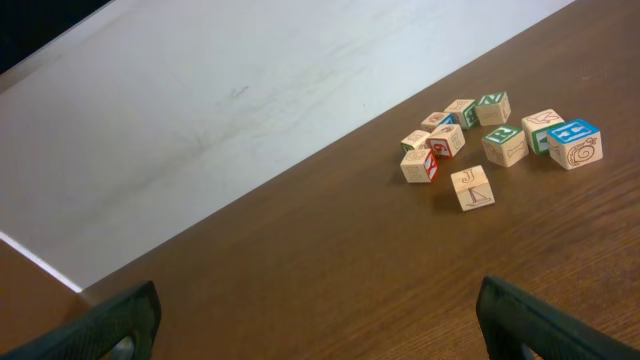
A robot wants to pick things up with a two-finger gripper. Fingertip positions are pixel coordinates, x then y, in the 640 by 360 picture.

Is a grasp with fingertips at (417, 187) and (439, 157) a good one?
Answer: Yes

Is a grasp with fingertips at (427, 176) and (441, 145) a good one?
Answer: No

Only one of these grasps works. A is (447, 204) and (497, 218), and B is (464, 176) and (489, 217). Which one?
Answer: B

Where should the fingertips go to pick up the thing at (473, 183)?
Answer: [[448, 203], [501, 187]]

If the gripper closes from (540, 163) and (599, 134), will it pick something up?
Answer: Yes

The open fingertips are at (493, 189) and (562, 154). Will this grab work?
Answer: No

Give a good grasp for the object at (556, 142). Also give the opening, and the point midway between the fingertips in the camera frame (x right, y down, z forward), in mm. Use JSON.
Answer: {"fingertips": [[543, 172], [619, 135]], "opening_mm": 73, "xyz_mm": [244, -25, 302]}

